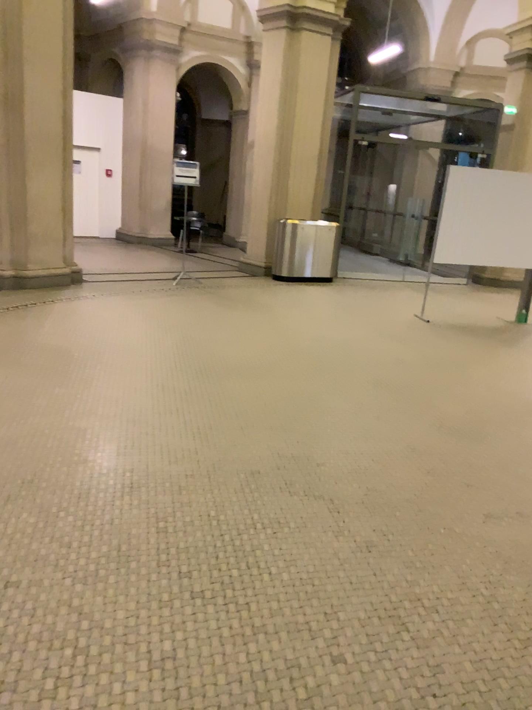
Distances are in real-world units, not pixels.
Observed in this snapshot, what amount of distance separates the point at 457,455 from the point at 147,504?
194cm

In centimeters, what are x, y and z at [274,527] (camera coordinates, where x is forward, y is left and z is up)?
(265, -4, -81)

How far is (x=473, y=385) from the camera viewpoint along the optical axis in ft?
16.3

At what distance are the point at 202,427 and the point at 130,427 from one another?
0.43 metres

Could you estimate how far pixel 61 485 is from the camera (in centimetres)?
282

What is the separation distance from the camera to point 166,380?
4391 mm

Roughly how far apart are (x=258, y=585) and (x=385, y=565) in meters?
0.56

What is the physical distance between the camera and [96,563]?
2.29 metres

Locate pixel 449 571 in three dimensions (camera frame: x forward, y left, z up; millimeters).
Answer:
(2436, -766, -932)

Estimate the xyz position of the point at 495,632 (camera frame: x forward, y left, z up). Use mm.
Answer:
(2111, -833, -1028)

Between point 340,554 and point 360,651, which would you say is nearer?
point 360,651

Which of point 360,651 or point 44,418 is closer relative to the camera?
point 360,651

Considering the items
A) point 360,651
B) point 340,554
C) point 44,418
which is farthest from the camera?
point 44,418

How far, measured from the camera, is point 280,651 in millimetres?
1931

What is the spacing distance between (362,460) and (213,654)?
5.61 ft

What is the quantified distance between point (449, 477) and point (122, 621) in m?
2.01

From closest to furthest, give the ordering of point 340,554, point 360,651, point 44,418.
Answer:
1. point 360,651
2. point 340,554
3. point 44,418

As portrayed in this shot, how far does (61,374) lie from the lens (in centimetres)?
432

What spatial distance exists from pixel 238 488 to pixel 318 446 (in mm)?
732

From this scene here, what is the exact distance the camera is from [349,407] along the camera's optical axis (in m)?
4.20

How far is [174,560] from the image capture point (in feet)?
7.70

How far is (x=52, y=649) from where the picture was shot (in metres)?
1.86
